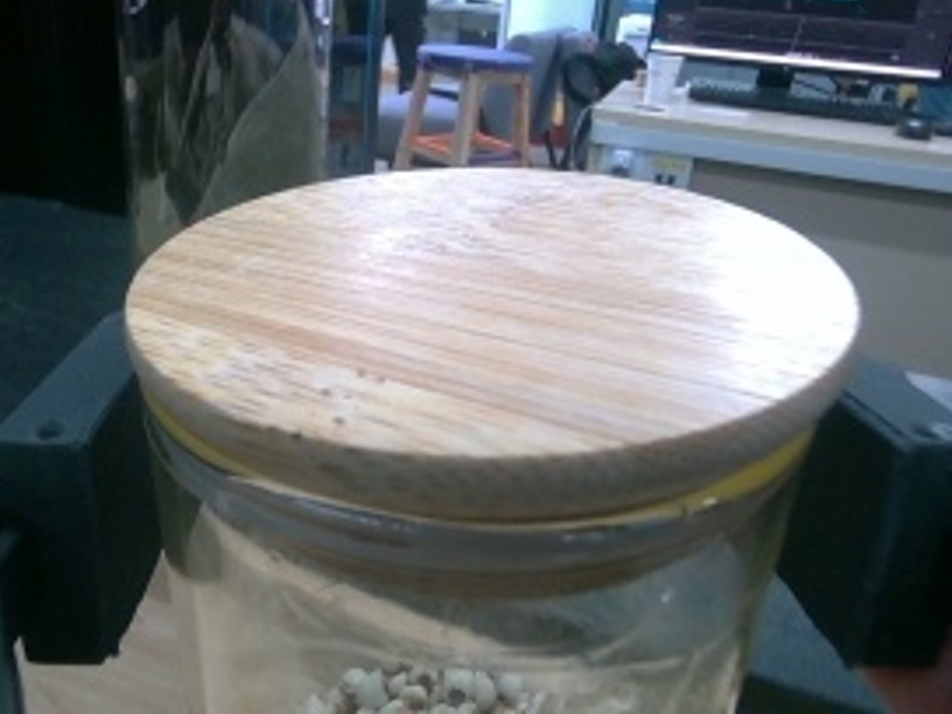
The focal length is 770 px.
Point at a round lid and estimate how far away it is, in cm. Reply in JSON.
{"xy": [484, 344], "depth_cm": 6.4}
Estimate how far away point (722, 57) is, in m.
1.703
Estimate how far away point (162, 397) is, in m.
0.062
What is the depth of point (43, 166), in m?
1.472
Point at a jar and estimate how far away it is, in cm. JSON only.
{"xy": [484, 411], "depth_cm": 5.5}
